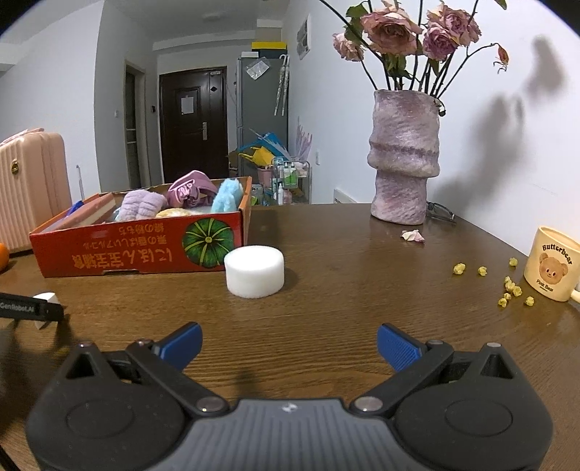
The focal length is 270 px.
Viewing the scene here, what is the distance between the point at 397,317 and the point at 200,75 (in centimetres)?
481.6

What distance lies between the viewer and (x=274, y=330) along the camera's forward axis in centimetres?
21.6

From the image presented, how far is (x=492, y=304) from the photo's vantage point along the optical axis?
0.235 meters

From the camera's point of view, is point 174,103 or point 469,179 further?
point 174,103

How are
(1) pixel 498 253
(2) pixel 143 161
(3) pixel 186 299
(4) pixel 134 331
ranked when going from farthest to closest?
(2) pixel 143 161, (1) pixel 498 253, (3) pixel 186 299, (4) pixel 134 331

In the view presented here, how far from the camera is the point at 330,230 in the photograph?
0.419 meters

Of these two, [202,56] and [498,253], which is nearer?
[498,253]

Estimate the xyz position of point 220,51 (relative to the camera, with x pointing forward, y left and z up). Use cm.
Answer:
(334.1, 116.5, 346.9)

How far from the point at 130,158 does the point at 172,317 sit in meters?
3.764

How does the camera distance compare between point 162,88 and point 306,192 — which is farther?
point 162,88

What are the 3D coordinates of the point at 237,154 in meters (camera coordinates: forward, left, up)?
(2.651, 0.556, 1.129)

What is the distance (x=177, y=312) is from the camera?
9.17 inches

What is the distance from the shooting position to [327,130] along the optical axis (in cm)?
147.8

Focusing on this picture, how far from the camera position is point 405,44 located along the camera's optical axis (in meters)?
0.219

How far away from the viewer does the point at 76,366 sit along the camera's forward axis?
61 mm

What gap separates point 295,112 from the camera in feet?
7.378

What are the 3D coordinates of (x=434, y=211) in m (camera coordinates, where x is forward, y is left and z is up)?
(0.493, -0.295, 0.104)

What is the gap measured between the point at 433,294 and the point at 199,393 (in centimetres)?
26.5

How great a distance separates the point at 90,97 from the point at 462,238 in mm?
2990

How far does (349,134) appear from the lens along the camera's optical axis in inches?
46.49

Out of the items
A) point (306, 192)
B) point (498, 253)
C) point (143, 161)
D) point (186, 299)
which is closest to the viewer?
point (186, 299)

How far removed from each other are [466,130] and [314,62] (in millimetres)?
1512

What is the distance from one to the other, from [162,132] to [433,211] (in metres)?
4.643
